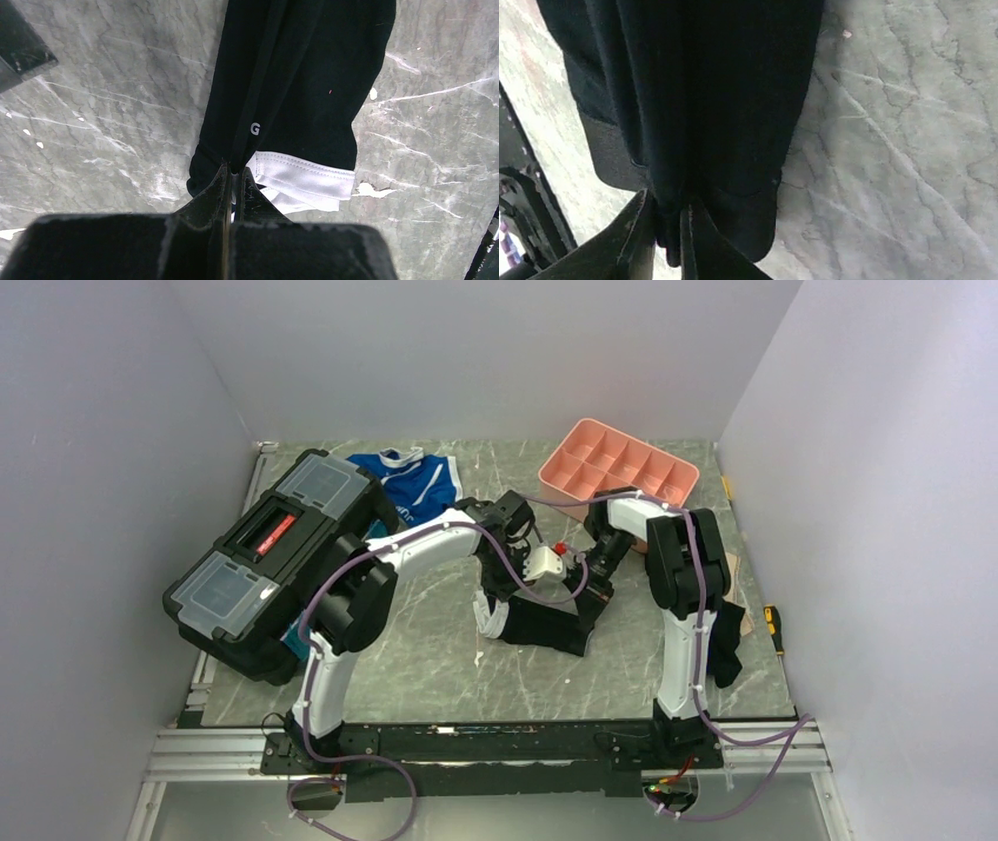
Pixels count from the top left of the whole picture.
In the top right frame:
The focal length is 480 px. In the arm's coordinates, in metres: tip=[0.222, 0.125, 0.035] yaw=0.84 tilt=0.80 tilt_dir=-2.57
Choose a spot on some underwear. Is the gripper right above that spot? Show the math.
Underwear: at (694, 12)
Where the gripper would land: (721, 164)
Error right in the picture: about -0.002 m
Error up in the picture: about 0.057 m
Picture right, in the arm's axes = (cos(yaw), sin(yaw)) = (cos(0.84), sin(0.84)) = (0.667, 0.745)
Picture up, in the arm's axes = (-sin(yaw), cos(yaw)) = (-0.745, 0.667)
Move = error right * picture right + error up * picture up = -0.002 * (0.667, 0.745) + 0.057 * (-0.745, 0.667) = (-0.044, 0.037) m
Target = tip + move = (0.222, 0.125) + (-0.044, 0.037) = (0.178, 0.162) m
Distance to move = sqrt((-0.044)^2 + 0.037^2) = 0.057 m
Lined up (within 0.02 m)? 0.057 >= 0.02, so no
